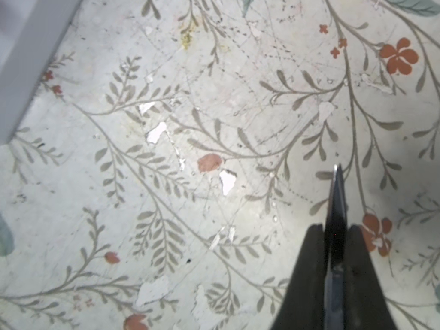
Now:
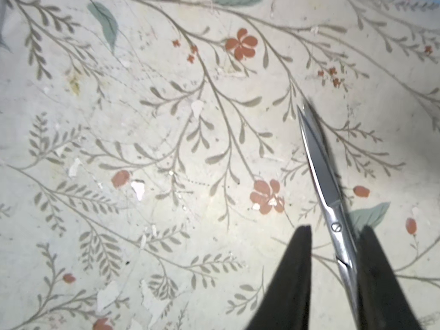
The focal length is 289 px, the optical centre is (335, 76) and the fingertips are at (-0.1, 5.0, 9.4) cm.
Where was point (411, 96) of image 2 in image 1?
out of view
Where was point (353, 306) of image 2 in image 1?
out of view
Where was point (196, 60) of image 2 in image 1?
[341, 56]
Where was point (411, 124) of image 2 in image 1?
out of view
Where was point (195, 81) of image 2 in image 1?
[333, 80]
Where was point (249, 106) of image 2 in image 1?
[386, 128]
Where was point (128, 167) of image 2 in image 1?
[223, 153]
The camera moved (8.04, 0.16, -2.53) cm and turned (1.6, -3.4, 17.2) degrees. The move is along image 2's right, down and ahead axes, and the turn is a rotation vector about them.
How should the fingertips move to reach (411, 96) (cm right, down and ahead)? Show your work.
Match in image 1: out of view, so can't triangulate
Depth ~ 14.8 cm
Right of the camera = (x - centre x) * depth / focal length = (411 - 335) * 14.8 / 289 = 3.9 cm
Down from the camera = (y - centre y) * depth / focal length = (96 - 76) * 14.8 / 289 = 1.0 cm
Offset = (right, down, depth) - fingertips = (3.9, 1.0, 14.8) - (-0.1, 5.0, 9.4) = (4.0, -4.0, 5.4) cm
Would closing now pinch that exact spot? no
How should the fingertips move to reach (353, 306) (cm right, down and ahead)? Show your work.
Match in image 1: out of view, so can't triangulate
Depth ~ 15.1 cm
Right of the camera ~ 1.0 cm
Down from the camera ~ 11.3 cm
Offset = (right, down, depth) - fingertips = (1.0, 11.3, 15.1) - (-0.1, 5.0, 9.4) = (1.1, 6.3, 5.7) cm
Would closing now pinch that exact spot? no
